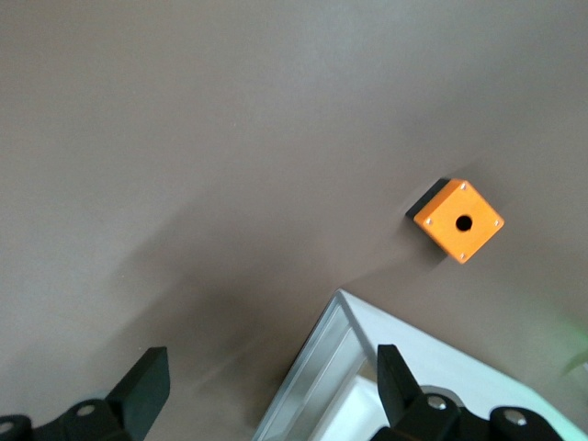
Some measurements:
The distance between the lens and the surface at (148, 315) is 0.500 m.
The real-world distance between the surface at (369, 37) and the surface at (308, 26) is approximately 0.078 m.
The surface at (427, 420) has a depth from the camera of 0.096 m.
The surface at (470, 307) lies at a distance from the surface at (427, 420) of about 0.486 m.
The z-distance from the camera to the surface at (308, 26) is 0.435 m.
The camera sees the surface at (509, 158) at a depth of 0.480 m.
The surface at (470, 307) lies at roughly 0.523 m from the camera.
